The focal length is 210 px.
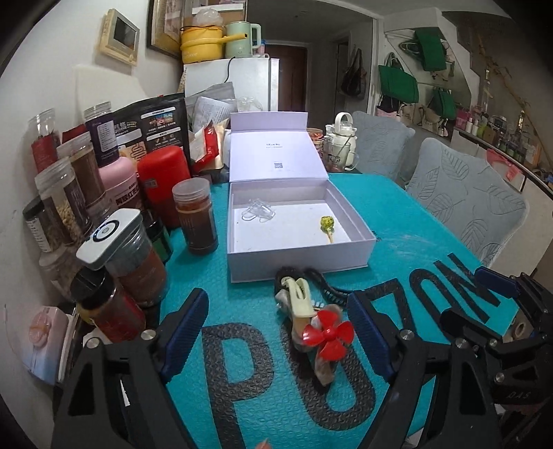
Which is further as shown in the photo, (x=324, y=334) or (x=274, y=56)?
(x=274, y=56)

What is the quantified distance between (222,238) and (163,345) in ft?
1.064

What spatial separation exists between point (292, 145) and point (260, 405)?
546 mm

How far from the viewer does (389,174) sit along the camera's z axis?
780 millimetres

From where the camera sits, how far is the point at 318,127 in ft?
10.995

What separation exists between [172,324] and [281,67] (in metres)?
4.237

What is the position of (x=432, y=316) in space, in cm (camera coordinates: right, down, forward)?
(24.2, 12.9, 24.2)

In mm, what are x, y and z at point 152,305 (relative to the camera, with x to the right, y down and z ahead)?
(-182, 107, 263)

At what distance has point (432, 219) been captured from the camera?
439 millimetres

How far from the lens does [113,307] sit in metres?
0.176

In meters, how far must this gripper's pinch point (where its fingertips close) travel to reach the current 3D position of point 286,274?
0.162

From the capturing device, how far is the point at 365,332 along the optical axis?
8.6cm

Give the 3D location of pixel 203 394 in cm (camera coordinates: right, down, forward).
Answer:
(-7.7, 17.5, 17.0)

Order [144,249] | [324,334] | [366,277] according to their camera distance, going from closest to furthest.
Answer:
[324,334] < [144,249] < [366,277]

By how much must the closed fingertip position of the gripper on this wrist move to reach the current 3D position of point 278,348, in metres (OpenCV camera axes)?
(0.004, 0.102, 0.095)

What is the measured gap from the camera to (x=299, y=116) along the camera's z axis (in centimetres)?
55.1

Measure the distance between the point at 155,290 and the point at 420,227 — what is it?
54.4 cm

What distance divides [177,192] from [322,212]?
0.301 metres

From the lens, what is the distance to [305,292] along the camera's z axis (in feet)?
0.732

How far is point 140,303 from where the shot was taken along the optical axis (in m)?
0.249

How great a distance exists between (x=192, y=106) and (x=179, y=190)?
51.8 cm

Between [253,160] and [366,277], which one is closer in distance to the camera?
[366,277]

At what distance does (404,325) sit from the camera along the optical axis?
0.784 ft

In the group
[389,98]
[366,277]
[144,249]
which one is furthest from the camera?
[389,98]

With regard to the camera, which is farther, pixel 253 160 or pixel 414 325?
pixel 253 160

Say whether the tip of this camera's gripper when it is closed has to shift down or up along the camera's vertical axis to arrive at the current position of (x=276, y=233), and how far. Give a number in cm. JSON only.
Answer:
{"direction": "up", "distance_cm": 3.4}

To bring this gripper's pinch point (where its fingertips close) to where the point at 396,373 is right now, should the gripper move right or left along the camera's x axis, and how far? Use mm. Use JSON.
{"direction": "right", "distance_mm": 42}
